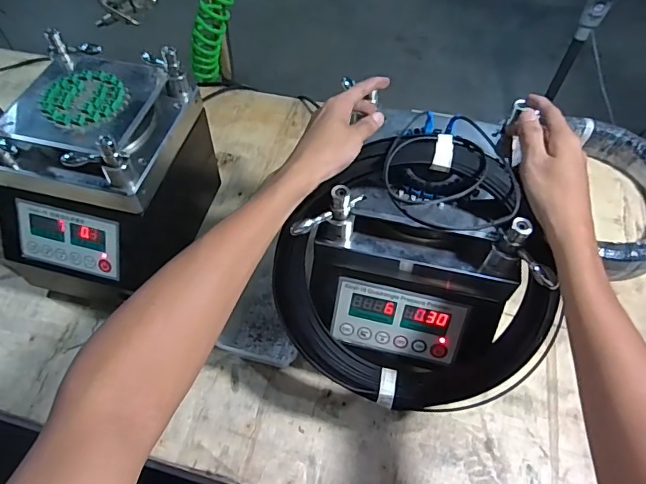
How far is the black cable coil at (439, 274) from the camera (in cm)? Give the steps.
Endpoints: (271, 285), (559, 285)
Real span ≈ 31.3 cm
Span in pixels = 559 - 271 = 288 px
Focal length ≈ 460 px
Depth = focal length · real span / span in pixels = 460 · 31.3 / 288 = 50.0 cm
